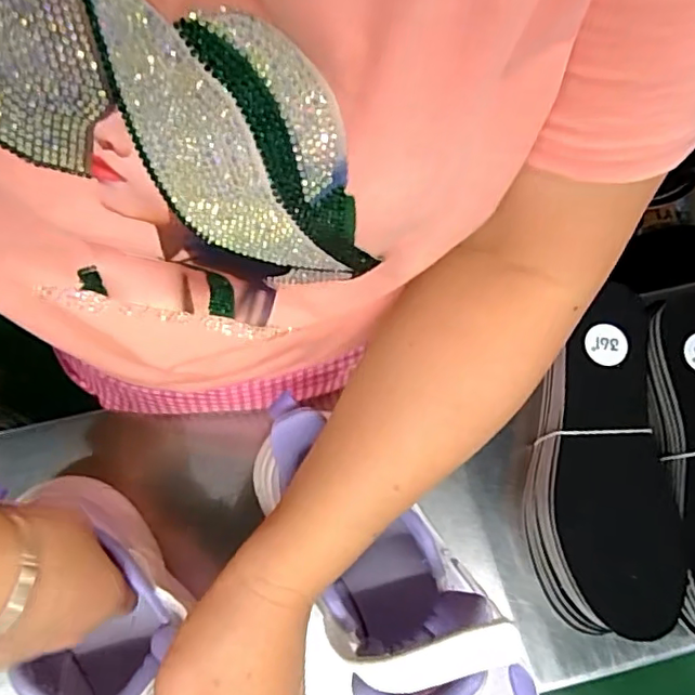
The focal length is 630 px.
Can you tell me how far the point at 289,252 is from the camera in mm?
207

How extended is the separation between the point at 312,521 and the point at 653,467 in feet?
0.773

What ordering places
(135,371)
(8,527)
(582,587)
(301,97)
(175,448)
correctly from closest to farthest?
(301,97), (8,527), (135,371), (582,587), (175,448)

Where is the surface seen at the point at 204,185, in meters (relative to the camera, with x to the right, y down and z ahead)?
(-0.043, -0.048, 0.188)

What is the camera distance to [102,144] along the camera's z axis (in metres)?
0.183

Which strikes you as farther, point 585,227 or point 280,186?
point 585,227

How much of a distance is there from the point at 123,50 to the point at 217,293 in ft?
0.372

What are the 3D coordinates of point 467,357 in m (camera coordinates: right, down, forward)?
(0.050, 0.005, 0.264)

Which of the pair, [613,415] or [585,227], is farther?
[613,415]

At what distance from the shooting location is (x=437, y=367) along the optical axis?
0.870 ft

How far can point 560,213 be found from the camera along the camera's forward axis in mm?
253

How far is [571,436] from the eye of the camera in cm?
38.3

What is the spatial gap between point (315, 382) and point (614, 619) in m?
0.218

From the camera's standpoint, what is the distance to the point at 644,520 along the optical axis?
0.374m

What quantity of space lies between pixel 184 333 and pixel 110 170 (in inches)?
3.88

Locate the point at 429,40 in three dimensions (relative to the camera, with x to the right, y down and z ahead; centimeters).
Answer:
(2.0, -7.5, 15.7)

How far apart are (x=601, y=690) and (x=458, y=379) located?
0.288 m

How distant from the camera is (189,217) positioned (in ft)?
0.644

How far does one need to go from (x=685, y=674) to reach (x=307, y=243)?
0.418 m

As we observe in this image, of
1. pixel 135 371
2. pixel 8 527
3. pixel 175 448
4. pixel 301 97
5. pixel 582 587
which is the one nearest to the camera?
pixel 301 97

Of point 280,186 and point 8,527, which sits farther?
point 8,527

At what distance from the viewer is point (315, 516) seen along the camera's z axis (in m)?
0.264

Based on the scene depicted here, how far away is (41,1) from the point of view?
154 mm
